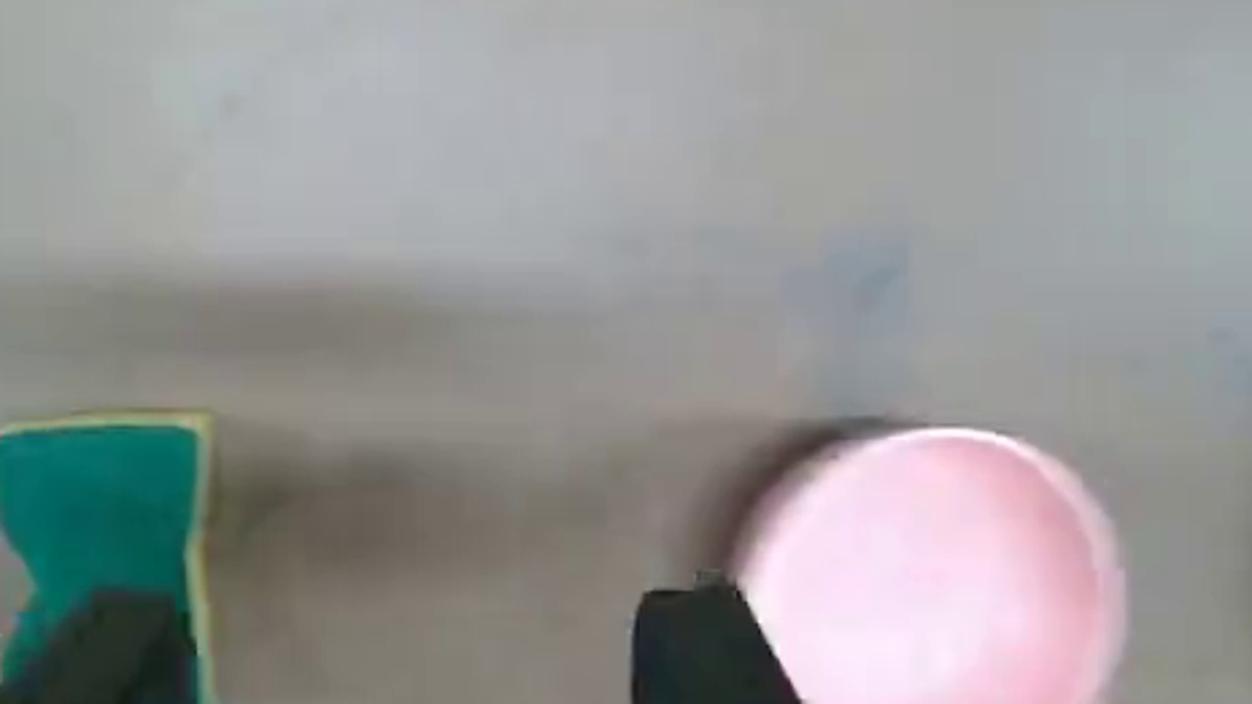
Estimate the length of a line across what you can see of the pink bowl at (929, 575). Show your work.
Real size ≈ 13.0 cm
Edge pixels: (757, 508), (1111, 676)
Size in pixels = √((1111 - 757)² + (676 - 508)²) = 392 px
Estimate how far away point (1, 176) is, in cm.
35.1
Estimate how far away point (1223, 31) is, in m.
0.40
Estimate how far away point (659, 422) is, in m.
0.39
